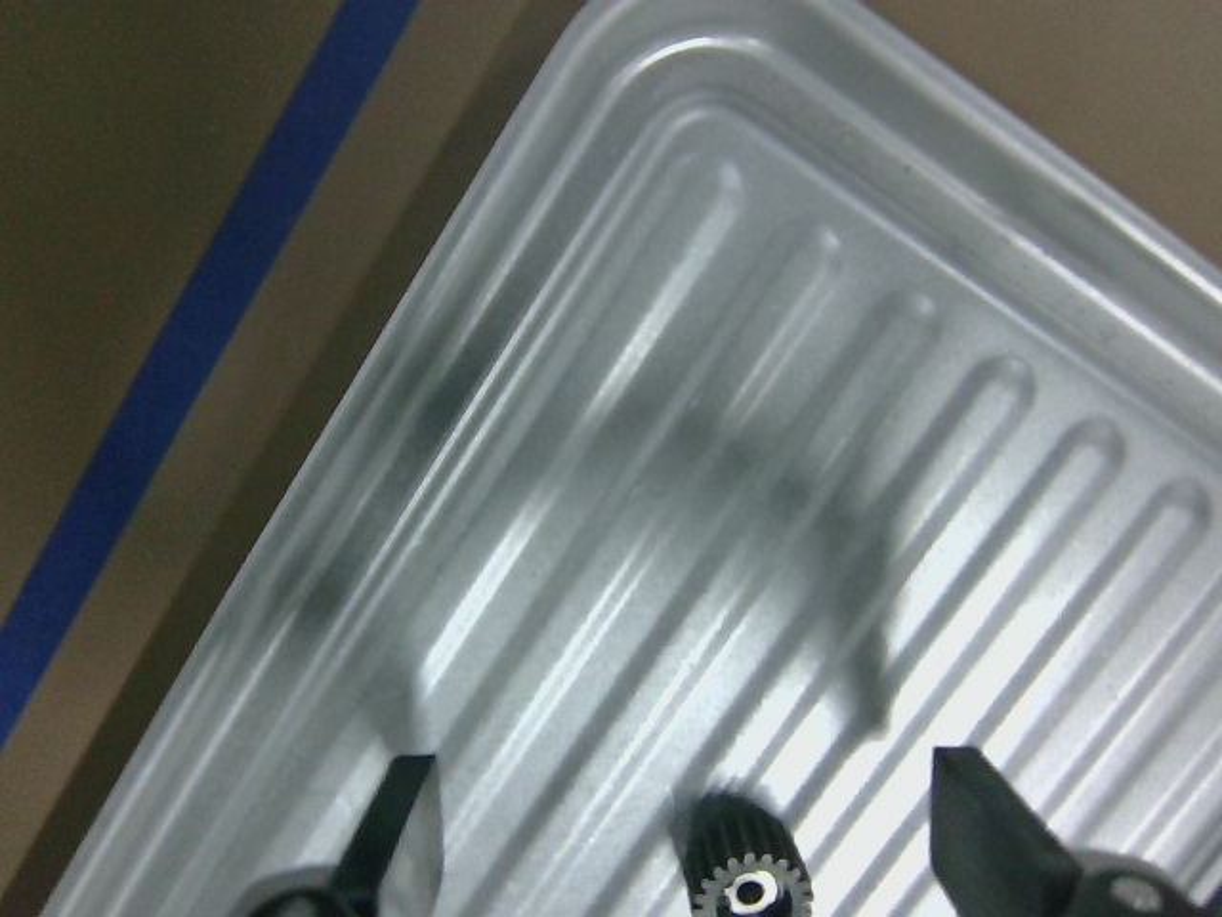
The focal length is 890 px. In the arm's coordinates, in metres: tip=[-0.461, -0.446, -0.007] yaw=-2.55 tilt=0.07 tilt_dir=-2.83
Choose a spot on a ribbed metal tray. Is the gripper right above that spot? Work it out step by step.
Ribbed metal tray: at (631, 440)
Where the gripper would land: (680, 778)
Offset right in the image ~ -0.008 m
Offset up in the image ~ 0.062 m
Image right, in the arm's axes = (cos(yaw), sin(yaw)) = (cos(-2.55), sin(-2.55)) = (-0.830, -0.558)
Image up, in the arm's axes = (-sin(yaw), cos(yaw)) = (0.558, -0.830)
Move = offset right * image right + offset up * image up = -0.008 * (-0.830, -0.558) + 0.062 * (0.558, -0.830) = (0.041, -0.047) m
Target = tip + move = (-0.461, -0.446) + (0.041, -0.047) = (-0.420, -0.493) m
Length of the move = sqrt(0.041**2 + (-0.047)**2) = 0.062 m
Lined up (within 0.02 m)? 0.062 >= 0.02, so no
